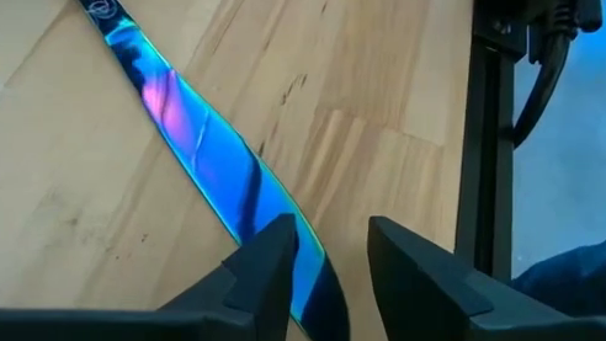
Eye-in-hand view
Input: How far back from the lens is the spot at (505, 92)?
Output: That's 0.136 m.
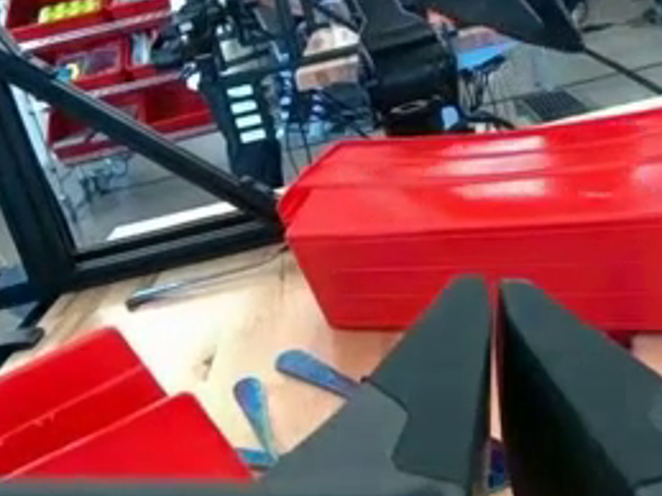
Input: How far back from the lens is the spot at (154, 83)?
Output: That's 3.648 m.
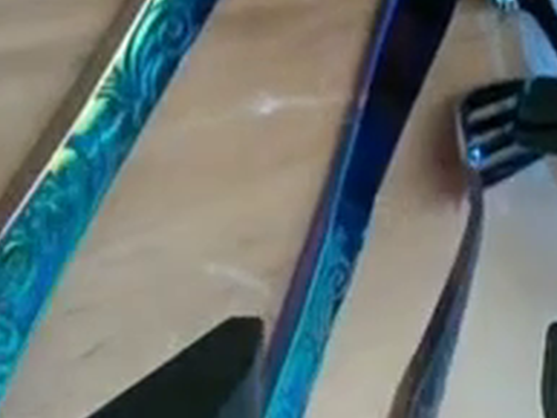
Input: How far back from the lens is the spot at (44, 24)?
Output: That's 0.124 m.
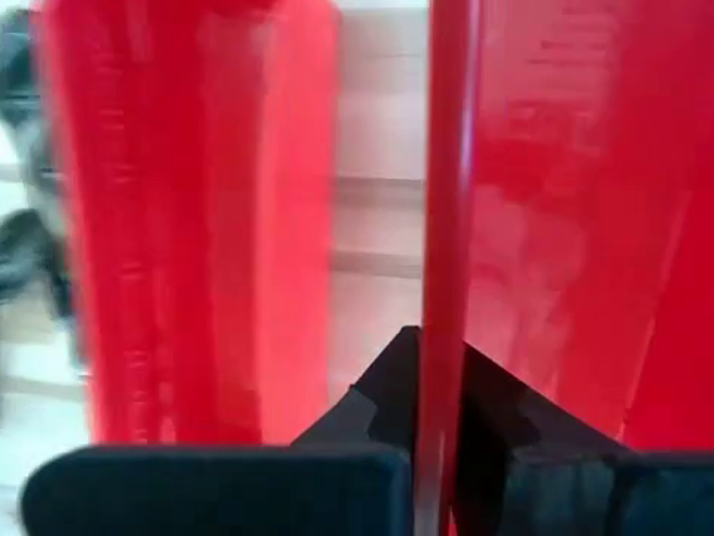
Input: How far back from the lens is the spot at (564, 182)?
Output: That's 0.188 m.
